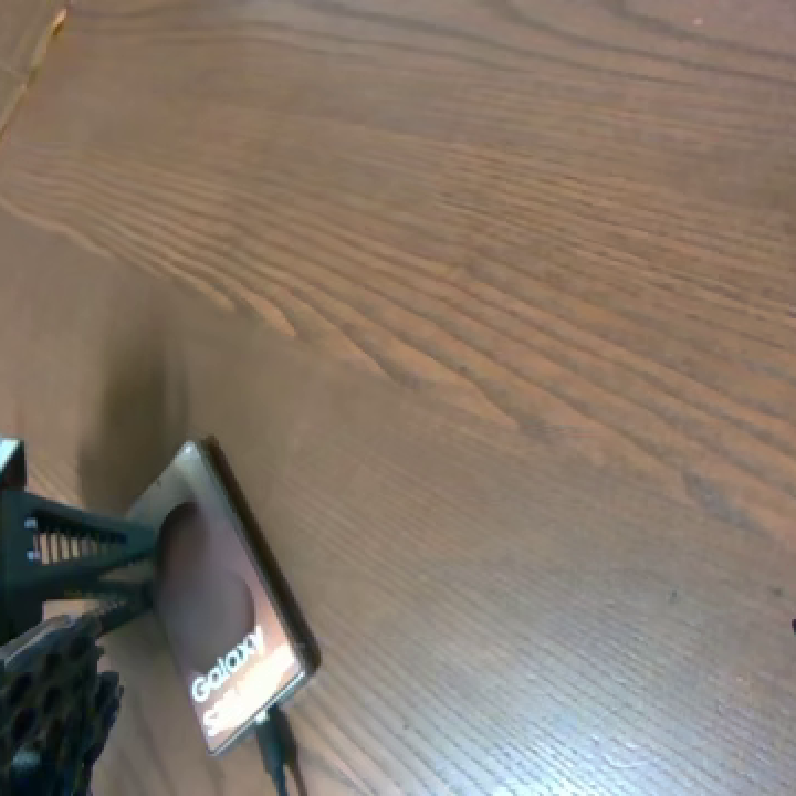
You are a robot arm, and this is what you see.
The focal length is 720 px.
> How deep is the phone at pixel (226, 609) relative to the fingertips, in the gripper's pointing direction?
Roughly 23.1 cm.
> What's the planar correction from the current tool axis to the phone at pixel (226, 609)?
It's 11.1 cm to the left and 19.4 cm down.
